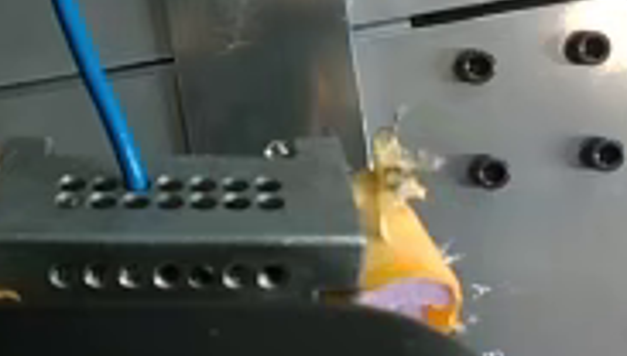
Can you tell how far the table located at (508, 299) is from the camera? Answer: Looks like 30.9 cm.
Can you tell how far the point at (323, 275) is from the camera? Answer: Looks like 11.3 cm.
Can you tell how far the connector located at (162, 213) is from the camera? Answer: Looks like 11.2 cm.
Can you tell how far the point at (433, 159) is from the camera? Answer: Looks like 30.2 cm.
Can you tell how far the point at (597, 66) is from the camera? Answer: Looks like 29.9 cm.
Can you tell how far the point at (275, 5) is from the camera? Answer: Looks like 28.8 cm.
